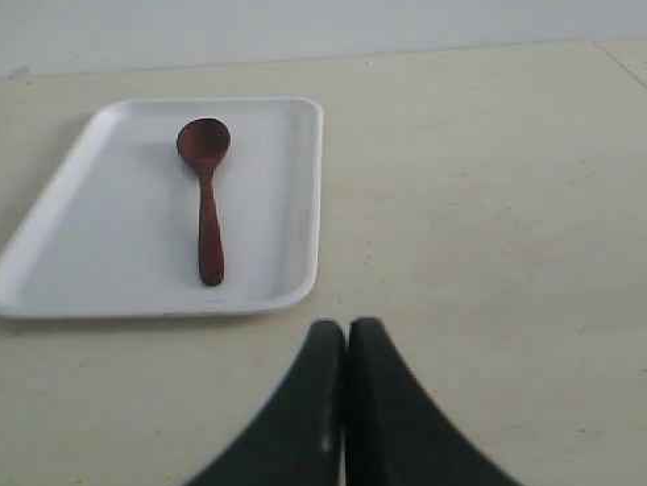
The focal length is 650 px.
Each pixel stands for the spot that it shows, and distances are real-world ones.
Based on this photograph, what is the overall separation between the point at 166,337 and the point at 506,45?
0.502 metres

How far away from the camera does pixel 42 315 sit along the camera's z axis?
37.9 cm

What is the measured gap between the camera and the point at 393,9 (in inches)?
25.19

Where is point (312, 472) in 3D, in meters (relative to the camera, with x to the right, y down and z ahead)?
(-0.001, 0.025, 0.073)

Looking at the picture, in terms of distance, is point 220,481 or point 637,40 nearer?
point 220,481

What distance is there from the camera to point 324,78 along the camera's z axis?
25.00 inches

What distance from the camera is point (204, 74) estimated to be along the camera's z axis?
2.121ft

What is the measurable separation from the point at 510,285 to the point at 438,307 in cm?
5.0

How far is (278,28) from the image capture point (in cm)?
64.3

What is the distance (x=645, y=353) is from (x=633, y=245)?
3.73 inches

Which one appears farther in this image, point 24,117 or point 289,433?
point 24,117

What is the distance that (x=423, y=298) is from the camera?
0.387 metres

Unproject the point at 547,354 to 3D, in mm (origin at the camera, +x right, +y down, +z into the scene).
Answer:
(120, 60, 350)

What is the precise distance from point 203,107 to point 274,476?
0.537m

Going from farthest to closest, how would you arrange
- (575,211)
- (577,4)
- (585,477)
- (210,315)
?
(577,4)
(575,211)
(210,315)
(585,477)

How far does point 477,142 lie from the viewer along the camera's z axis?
52.8cm

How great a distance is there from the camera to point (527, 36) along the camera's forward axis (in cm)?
67.1

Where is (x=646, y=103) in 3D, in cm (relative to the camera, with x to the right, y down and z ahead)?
(29.2, -12.6, 57.4)

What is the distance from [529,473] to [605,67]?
47.7cm

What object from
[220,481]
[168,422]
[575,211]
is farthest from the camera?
[575,211]

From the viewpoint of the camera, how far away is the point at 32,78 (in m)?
0.646

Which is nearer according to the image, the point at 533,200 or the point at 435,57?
the point at 533,200

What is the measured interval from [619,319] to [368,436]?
328 mm
